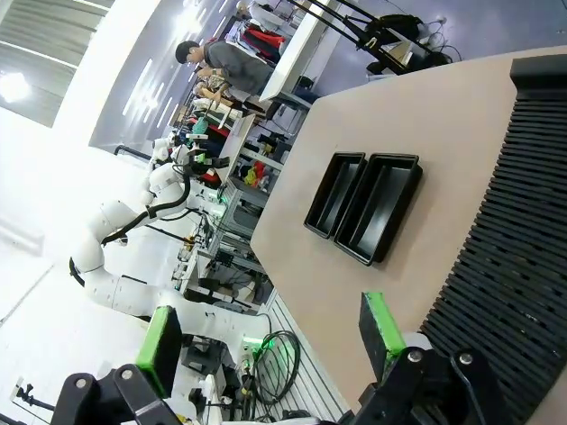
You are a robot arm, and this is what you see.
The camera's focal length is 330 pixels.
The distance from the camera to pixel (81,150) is 363 centimeters.
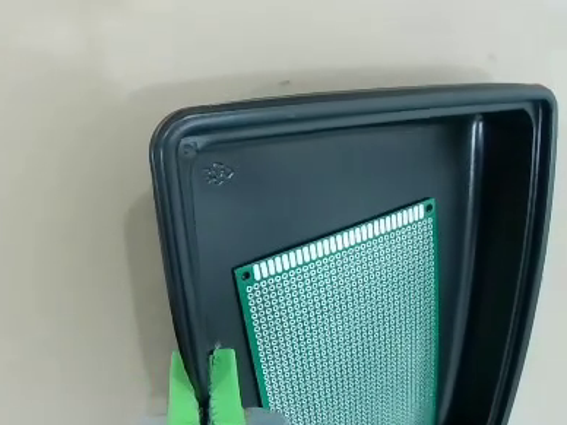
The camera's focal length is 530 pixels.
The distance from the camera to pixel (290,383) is 17 centimeters.
